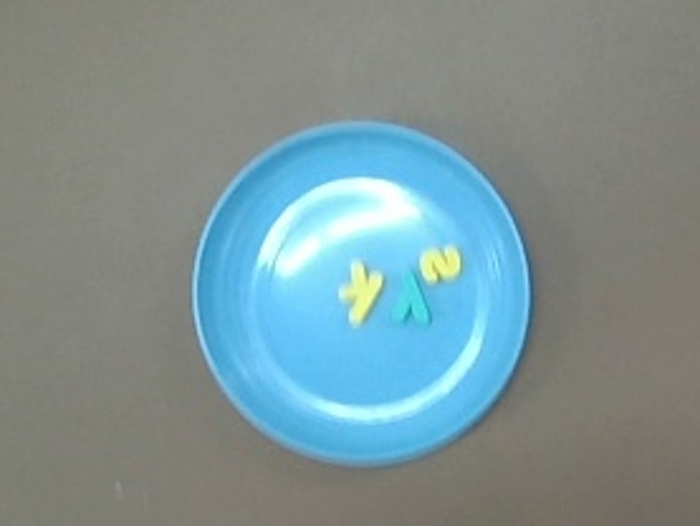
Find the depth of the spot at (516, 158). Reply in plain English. The depth of the spot at (516, 158) is 59.8 centimetres.
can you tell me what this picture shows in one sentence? a shiny round blue plate sits on a grayish surface with two yellow pieces and one green piece shaped like letters or numbers on it.
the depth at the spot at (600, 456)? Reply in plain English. The distance from the camera to the spot at (600, 456) is 59.0 centimetres.
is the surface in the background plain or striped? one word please plain
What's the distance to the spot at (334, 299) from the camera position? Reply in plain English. The spot at (334, 299) lies at roughly 59.9 centimetres from the camera.
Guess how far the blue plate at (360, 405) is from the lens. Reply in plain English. The camera is separated from the blue plate at (360, 405) by 59.7 centimetres.
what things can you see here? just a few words a plate and three small letter-like pieces
